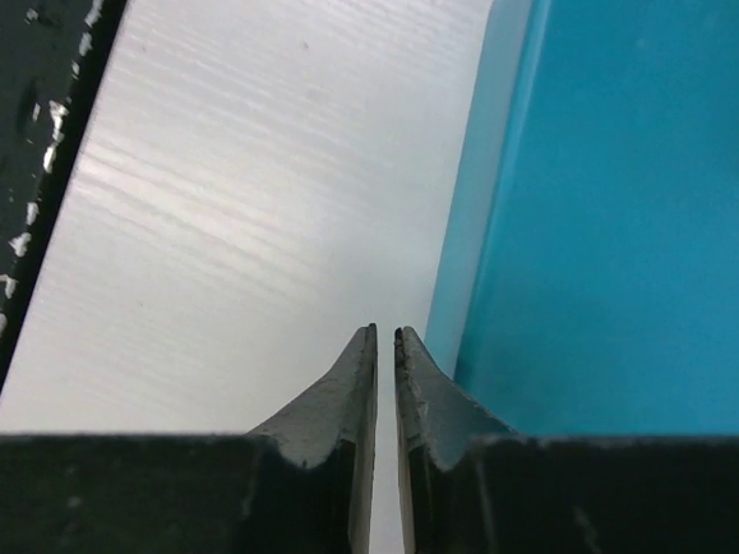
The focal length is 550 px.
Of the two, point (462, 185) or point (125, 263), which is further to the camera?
point (125, 263)

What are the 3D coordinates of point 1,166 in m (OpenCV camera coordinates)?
(-0.127, -0.038, 0.194)

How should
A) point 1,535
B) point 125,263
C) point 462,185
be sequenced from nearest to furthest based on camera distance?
point 1,535 < point 462,185 < point 125,263

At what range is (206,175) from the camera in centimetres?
19.6

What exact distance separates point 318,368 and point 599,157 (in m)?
0.127

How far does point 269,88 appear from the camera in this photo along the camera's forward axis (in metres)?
0.189

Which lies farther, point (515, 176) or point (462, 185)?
point (462, 185)

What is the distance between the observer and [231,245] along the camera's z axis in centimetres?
20.1

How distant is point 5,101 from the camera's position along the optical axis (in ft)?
0.621

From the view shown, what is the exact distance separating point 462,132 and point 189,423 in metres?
0.151

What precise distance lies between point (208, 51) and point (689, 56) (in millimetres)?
145

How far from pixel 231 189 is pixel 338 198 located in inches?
1.49

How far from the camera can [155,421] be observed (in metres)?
0.218

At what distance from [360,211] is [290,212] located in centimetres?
2.5

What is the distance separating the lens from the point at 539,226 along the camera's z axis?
137 mm

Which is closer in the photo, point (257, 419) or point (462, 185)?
point (462, 185)

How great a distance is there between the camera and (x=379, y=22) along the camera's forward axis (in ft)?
0.604

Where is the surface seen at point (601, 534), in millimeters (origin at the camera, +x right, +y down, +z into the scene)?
(13, 15, 31)

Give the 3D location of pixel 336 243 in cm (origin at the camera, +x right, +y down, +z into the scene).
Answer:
(-1.2, -1.2, 20.1)

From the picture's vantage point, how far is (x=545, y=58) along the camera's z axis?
13.1cm

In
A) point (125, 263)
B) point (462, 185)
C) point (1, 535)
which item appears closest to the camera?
point (1, 535)

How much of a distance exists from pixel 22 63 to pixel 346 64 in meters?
0.108

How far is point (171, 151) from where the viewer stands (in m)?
0.194
